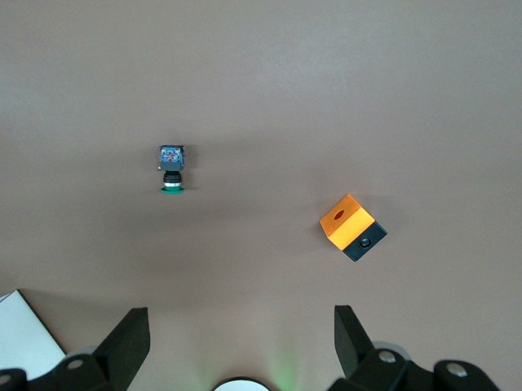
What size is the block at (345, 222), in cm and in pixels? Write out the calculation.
Real size ~ 9.3 cm
Edge pixels: (332, 208), (370, 248)
Apparent size = sqrt((370 - 332)**2 + (248 - 208)**2) = 55 px
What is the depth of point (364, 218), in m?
0.484
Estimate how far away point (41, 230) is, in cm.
56.5
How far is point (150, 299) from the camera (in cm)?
61.0
